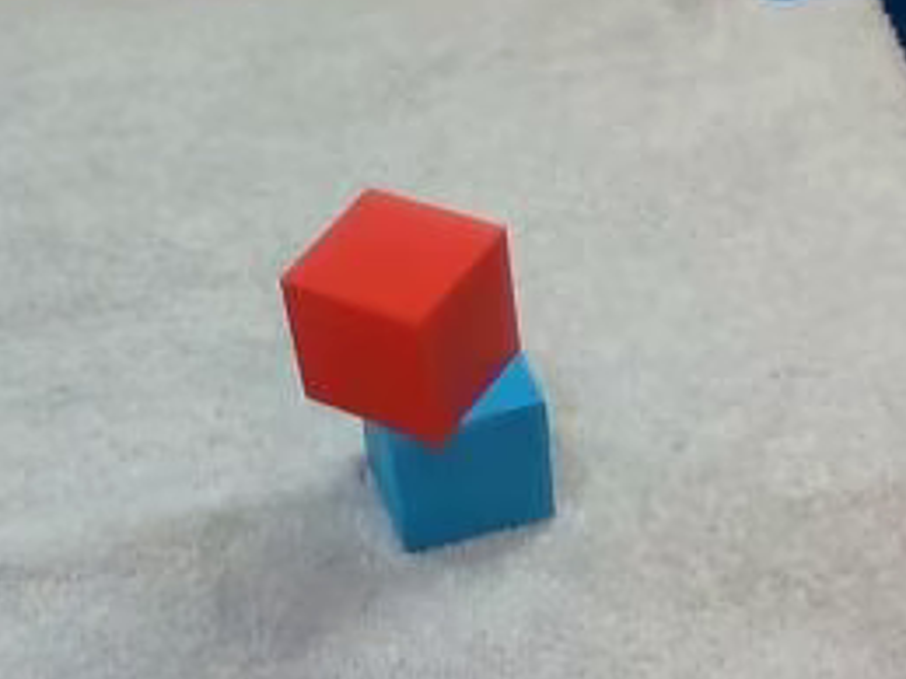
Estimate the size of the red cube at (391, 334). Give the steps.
True span ≈ 5.1 cm
Endpoints: (361, 414), (439, 211)
Span in the image = sqrt((439 - 361)^2 + (414 - 211)^2) = 217 px
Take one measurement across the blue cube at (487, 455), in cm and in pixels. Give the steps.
True span ≈ 4.4 cm
Endpoints: (381, 498), (547, 432)
Span in the image = sqrt((547 - 381)^2 + (498 - 432)^2) = 179 px
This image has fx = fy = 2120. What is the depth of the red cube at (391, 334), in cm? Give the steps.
Distance from the camera = focal length * true span / span in the image = 2120 * 5.1 / 217 = 49.8 cm
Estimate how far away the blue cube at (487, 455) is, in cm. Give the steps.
Distance from the camera = focal length * true span / span in the image = 2120 * 4.4 / 179 = 52.1 cm
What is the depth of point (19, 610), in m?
0.54
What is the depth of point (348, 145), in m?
0.68
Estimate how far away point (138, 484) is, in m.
0.56
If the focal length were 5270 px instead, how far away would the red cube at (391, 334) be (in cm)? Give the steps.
Distance from the camera = focal length * true span / span in the image = 5270 * 5.1 / 217 = 123.9 cm
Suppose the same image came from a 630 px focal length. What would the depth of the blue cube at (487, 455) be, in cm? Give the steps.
Distance from the camera = focal length * true span / span in the image = 630 * 4.4 / 179 = 15.5 cm
